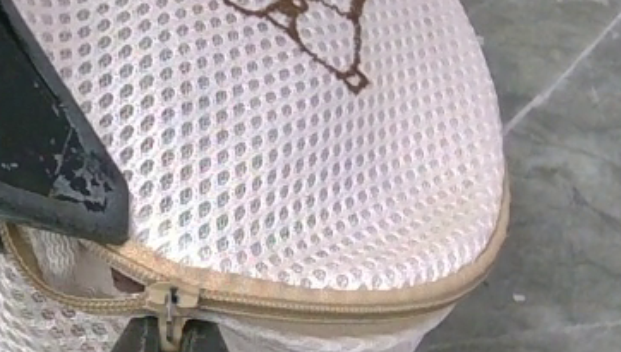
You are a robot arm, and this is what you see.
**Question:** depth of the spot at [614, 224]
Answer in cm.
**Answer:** The spot at [614, 224] sits about 30 cm away.

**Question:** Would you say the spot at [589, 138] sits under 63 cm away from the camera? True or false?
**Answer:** True.

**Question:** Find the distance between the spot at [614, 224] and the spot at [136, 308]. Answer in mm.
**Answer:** Around 219 mm, point to point.

